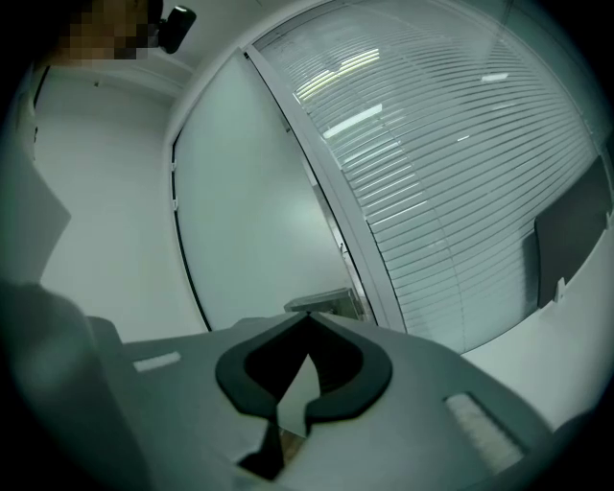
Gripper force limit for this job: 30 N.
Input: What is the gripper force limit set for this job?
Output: 30 N
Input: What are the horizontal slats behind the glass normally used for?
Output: Blocking light and giving privacy
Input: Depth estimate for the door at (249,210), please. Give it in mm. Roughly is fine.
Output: 431 millimetres
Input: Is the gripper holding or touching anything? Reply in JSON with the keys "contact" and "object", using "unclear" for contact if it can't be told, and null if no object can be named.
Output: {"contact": "unclear", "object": null}
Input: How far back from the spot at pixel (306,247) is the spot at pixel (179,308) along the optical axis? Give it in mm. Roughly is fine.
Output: 275 millimetres
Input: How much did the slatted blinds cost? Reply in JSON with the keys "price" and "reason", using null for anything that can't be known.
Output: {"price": null, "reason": "The photo doesn't show what the blinds cost."}
